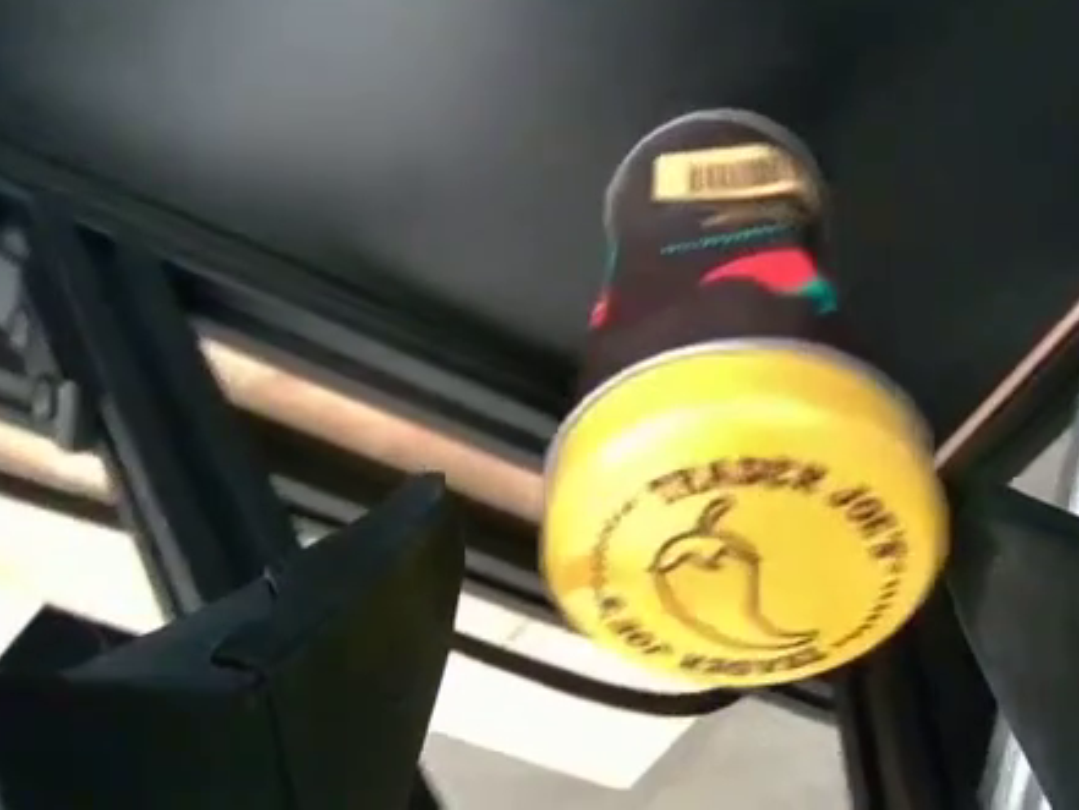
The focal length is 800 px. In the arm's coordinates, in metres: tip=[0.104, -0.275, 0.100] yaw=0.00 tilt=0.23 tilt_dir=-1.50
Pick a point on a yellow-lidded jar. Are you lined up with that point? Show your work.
Yellow-lidded jar: at (732, 480)
Going straight down, the gripper lands at: (701, 515)
Error right in the picture ≈ 0.001 m
Error up in the picture ≈ 0.019 m
Picture right, in the arm's axes = (cos(yaw), sin(yaw)) = (cos(0.00), sin(0.00)) = (1.000, 0.000)
Picture up, in the arm's axes = (-sin(yaw), cos(yaw)) = (0.000, 1.000)
Move = error right * picture right + error up * picture up = 0.001 * (1.000, 0.000) + 0.019 * (0.000, 1.000) = (0.001, 0.019) m
Goal = tip + move = (0.104, -0.275) + (0.001, 0.019) = (0.105, -0.256) m
Distance to move = sqrt(0.001^2 + 0.019^2) = 0.019 m
Lined up (within 0.02 m)? 0.019 < 0.02, so yes
